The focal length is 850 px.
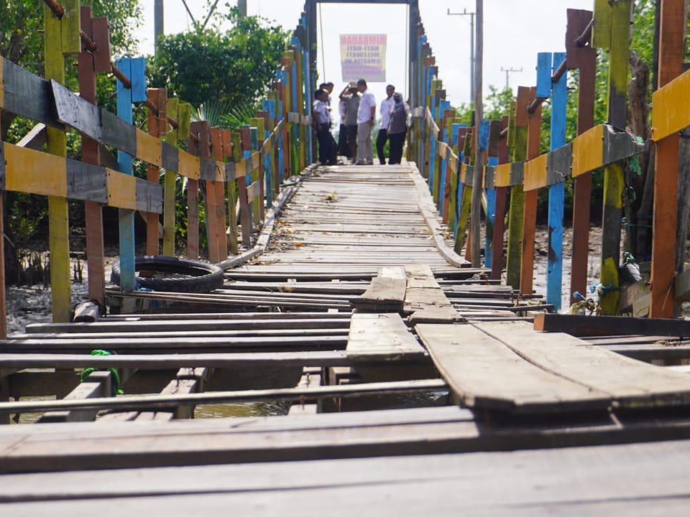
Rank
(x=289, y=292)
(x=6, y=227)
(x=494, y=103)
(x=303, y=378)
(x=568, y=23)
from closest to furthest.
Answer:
(x=303, y=378)
(x=568, y=23)
(x=289, y=292)
(x=6, y=227)
(x=494, y=103)

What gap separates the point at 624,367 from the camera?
81.2 inches

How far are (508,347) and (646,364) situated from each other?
569 millimetres

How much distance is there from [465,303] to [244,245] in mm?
4534

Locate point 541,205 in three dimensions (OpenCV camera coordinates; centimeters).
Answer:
(408, -111, 1776)

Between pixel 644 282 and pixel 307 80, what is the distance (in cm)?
1455

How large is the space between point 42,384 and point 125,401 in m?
1.41

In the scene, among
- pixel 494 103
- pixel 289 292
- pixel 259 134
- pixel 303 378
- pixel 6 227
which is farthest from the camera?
pixel 494 103

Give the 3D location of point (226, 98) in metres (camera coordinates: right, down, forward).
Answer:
(-2.72, -3.66, 19.54)

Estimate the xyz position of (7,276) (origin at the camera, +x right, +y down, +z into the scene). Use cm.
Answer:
(-504, 27, 1272)

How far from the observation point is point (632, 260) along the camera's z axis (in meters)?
4.21

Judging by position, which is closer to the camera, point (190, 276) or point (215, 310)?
point (215, 310)

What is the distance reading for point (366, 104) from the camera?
624 inches

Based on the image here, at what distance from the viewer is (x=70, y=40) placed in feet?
12.9

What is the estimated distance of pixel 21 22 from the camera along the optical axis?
11.6m

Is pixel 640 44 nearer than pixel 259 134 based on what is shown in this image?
No

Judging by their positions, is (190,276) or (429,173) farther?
(429,173)

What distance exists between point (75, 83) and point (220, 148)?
7.22 m

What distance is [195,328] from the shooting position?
3775mm

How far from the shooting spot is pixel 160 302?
5.16m

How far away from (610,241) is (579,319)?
0.90 metres

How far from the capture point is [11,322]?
34.8ft

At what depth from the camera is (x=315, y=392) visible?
6.80 feet
